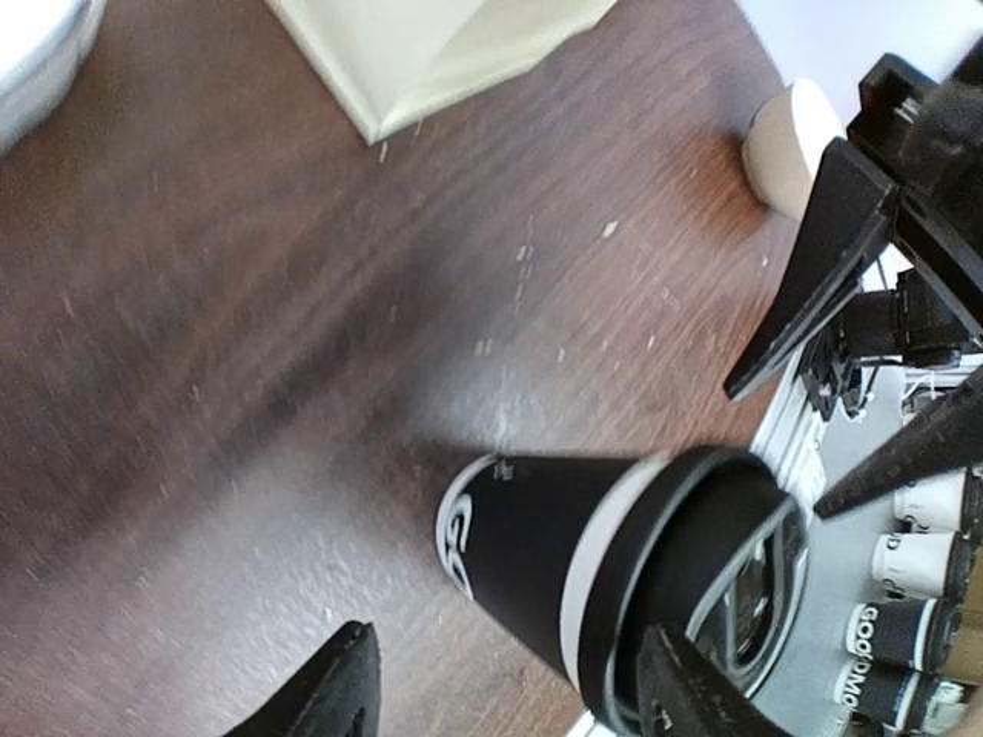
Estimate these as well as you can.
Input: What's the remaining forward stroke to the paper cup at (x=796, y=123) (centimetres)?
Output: 26.5
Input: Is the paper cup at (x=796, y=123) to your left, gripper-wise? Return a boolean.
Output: False
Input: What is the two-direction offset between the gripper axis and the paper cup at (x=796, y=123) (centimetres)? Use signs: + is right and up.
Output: (19.1, 13.1)
